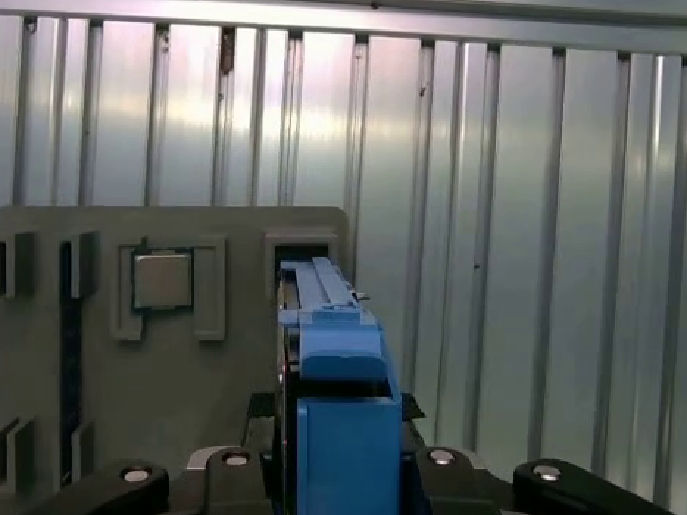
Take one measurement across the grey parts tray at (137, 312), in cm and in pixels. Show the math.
Real size: about 15.3 cm
Edges: (169, 208), (169, 468)
Size in the image = 468 - 208 = 260 px
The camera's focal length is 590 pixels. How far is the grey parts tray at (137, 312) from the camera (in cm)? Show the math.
Distance = focal length * real size / size in the image = 590 * 15.3 / 260 = 34.7 cm
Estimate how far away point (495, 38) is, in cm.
35.0
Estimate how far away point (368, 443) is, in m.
0.115
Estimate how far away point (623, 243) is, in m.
0.351
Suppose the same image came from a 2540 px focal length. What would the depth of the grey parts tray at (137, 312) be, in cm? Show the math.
Distance = focal length * real size / size in the image = 2540 * 15.3 / 260 = 149.5 cm
